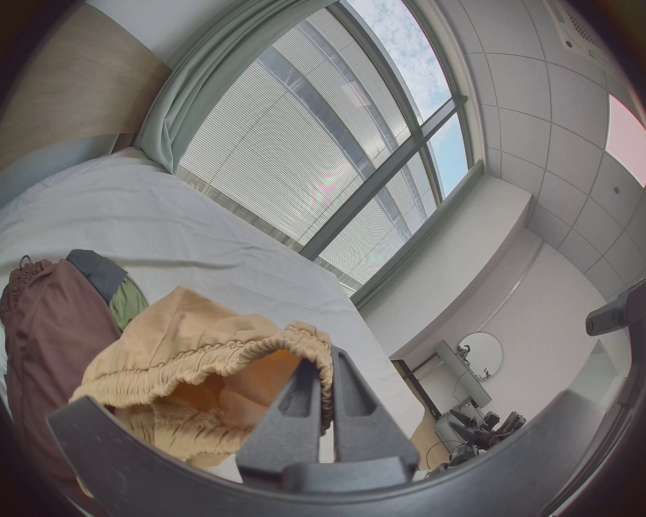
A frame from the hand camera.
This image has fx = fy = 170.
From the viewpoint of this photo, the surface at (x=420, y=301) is 1871 millimeters away.
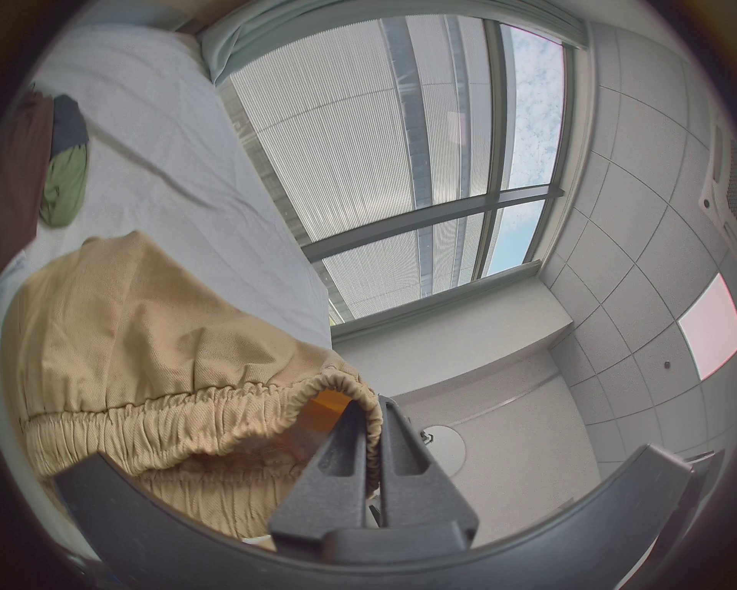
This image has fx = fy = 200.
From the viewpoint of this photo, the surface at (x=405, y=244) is 1629 millimeters away.
